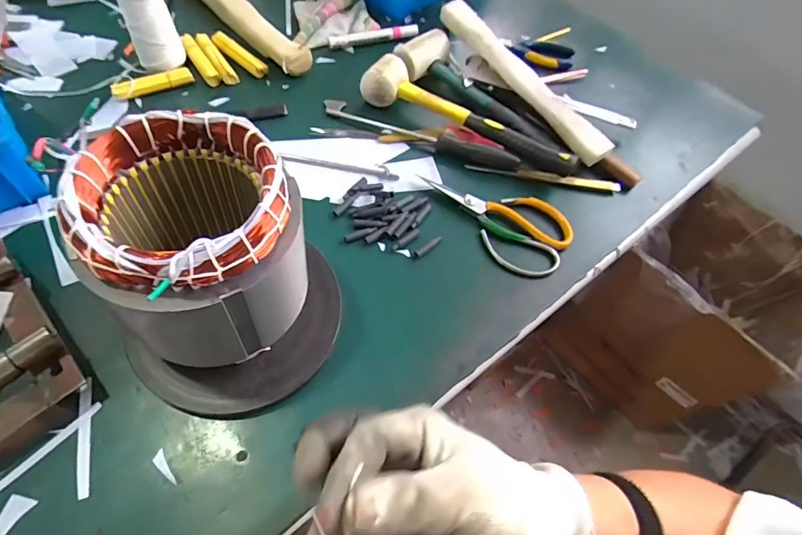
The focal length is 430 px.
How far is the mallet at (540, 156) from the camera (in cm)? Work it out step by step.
Edges: (369, 68), (564, 176)
Actual span ≈ 28.0 cm
Span in pixels = sqrt((564 - 369)^2 + (176 - 68)^2) = 223 px
Distance = focal length * actual span / span in pixels = 430 * 28.0 / 223 = 54.0 cm
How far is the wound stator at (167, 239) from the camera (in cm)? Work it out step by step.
Edges: (181, 110), (181, 365)
Actual span ≈ 19.3 cm
Span in pixels = 365 - 110 = 255 px
Distance = focal length * actual span / span in pixels = 430 * 19.3 / 255 = 32.5 cm
